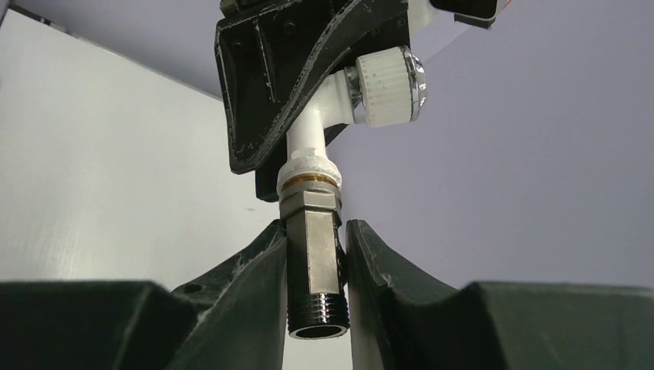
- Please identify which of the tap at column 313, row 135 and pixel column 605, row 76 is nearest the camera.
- the tap at column 313, row 135
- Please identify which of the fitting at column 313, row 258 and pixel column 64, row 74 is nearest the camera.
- the fitting at column 313, row 258
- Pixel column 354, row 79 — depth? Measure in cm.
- 16.3 centimeters
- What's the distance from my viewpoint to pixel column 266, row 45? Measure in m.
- 0.177 meters
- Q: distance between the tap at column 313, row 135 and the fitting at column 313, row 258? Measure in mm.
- 62 millimeters
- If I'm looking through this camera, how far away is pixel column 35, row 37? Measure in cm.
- 52.9 centimeters
